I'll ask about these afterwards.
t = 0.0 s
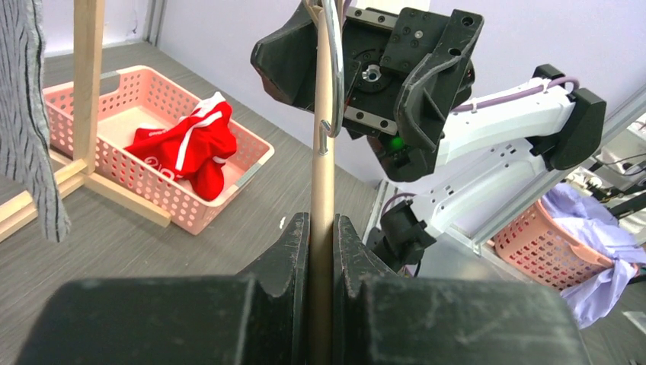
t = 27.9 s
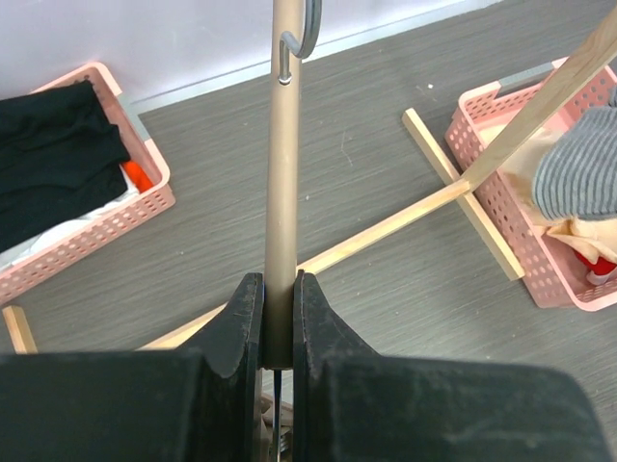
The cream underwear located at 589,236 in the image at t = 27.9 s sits 51 cm from the camera.
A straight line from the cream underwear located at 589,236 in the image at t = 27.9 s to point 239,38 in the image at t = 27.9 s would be 52 cm long.
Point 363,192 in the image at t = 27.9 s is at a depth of 59 cm.
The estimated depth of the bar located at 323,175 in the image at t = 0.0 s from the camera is 14 cm.
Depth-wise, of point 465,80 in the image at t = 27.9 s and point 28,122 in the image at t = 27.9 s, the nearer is point 28,122 in the image at t = 27.9 s.
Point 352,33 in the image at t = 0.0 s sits 27 cm from the camera.
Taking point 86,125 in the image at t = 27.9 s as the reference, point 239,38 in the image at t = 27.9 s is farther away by 8 cm.
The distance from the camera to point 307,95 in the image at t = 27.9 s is 63 cm.
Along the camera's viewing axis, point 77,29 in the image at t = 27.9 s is 48 cm out.
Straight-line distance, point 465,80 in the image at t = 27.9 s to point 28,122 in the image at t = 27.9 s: 62 cm.
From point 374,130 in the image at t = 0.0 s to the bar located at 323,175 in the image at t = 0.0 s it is 12 cm.
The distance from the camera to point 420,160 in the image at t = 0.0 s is 35 cm.
